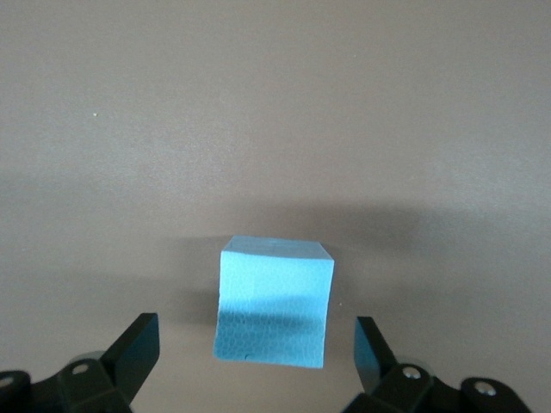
How far is it from the fingertips to the blue block at pixel (274, 301)? I need it in centimetres.
approx. 2cm

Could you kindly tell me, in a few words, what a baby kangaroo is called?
A joey

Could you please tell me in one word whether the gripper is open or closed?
Open

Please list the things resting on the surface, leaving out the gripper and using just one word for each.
Block

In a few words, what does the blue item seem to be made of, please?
Foam or sponge-like material

